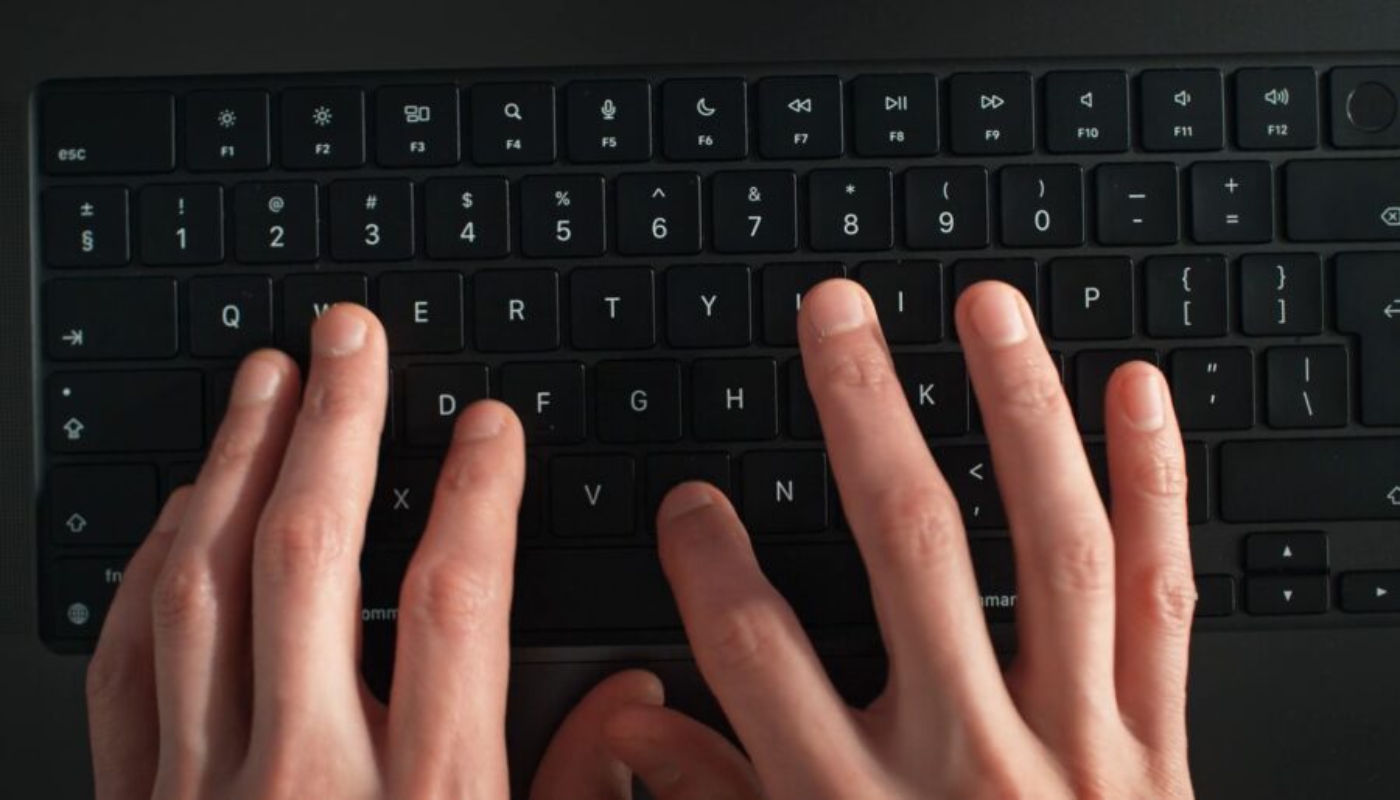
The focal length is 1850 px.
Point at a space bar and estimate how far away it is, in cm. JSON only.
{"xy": [649, 592], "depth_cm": 37.5}
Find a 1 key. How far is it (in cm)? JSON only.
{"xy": [182, 224], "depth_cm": 37.5}
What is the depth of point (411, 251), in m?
0.375
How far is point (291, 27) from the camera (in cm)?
37.6
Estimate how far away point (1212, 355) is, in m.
0.375
